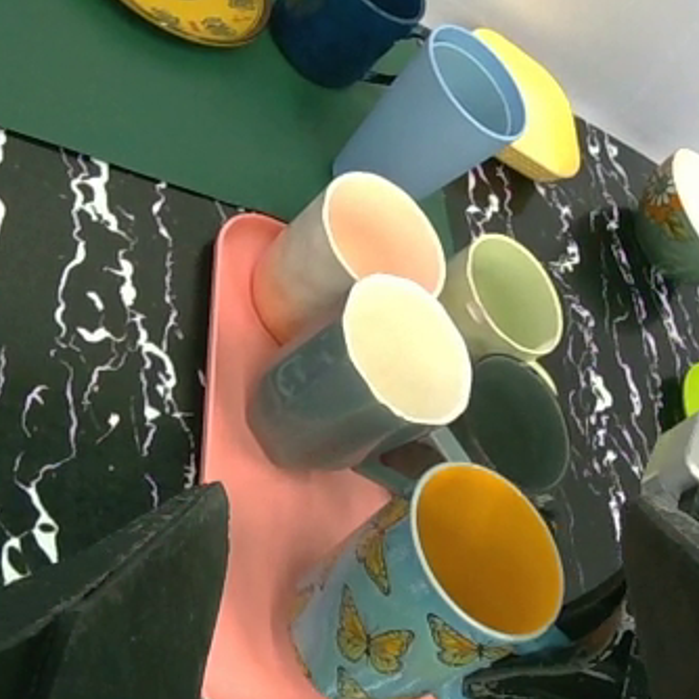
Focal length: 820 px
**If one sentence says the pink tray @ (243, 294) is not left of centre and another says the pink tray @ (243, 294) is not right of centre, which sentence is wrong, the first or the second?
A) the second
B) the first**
B

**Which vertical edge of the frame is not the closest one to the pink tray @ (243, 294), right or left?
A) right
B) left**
A

